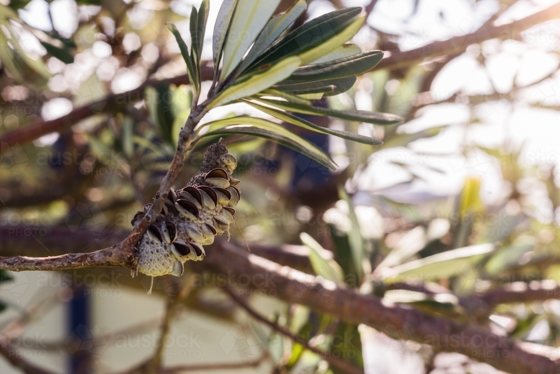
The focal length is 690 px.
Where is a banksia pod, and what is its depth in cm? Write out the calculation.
Position in the image: (191, 217)
Opposite edges: (146, 274), (234, 157)
Apparent size = √((234 − 146)² + (274 − 157)²) = 146 px
Actual size ≈ 9.7 cm
Distance from the camera = focal length × actual size / apparent size = 690 × 9.7 / 146 = 45.8 cm
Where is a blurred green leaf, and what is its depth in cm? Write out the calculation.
Position in the image: (336, 112)
Opposite edges: (255, 99), (402, 120)
Apparent size = √((402 − 255)² + (120 − 99)²) = 148 px
Actual size ≈ 10.3 cm
Distance from the camera = focal length × actual size / apparent size = 690 × 10.3 / 148 = 48.0 cm
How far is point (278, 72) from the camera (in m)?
0.42
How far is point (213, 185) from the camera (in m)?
0.47
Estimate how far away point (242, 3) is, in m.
0.46
